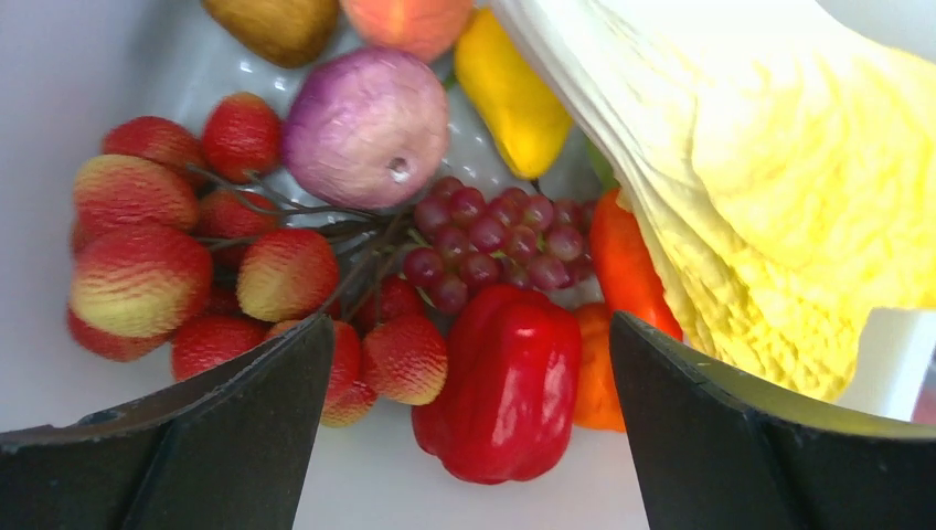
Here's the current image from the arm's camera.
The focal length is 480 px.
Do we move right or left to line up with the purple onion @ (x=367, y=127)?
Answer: left
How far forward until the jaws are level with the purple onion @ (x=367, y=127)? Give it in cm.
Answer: ~7.9 centimeters
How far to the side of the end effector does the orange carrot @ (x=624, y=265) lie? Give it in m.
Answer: 0.074 meters right
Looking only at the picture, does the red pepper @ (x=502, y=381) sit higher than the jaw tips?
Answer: no
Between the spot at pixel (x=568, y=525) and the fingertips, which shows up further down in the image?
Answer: the spot at pixel (x=568, y=525)
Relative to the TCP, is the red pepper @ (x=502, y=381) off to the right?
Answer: yes
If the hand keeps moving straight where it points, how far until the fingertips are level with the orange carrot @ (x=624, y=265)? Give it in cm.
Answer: ~6.6 centimeters
